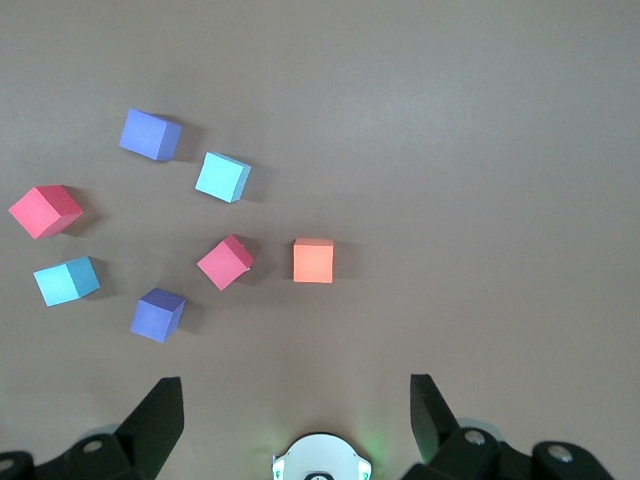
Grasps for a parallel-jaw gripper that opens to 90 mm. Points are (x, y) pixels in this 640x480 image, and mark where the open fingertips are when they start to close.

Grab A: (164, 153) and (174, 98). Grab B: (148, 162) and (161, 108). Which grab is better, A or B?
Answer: B

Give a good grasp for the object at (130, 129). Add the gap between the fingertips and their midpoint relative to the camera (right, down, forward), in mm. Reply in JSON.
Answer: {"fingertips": [[142, 106], [161, 163]], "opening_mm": 90, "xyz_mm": [-268, -167, 605]}

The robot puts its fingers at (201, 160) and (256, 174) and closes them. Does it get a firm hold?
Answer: Yes

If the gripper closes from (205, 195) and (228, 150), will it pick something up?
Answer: Yes

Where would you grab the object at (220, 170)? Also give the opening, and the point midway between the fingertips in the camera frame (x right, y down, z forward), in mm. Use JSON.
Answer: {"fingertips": [[217, 200], [235, 154]], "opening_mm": 79, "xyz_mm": [-153, -102, 613]}

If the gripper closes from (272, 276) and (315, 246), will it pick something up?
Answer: No

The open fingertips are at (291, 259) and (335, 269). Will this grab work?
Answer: Yes

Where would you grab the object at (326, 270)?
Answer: [[289, 257], [338, 260]]

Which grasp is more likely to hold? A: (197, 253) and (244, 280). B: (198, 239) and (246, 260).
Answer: A

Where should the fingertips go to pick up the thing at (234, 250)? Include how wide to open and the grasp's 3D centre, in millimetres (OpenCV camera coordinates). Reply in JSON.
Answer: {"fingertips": [[214, 243], [239, 279]], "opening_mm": 72, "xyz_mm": [-158, 34, 643]}

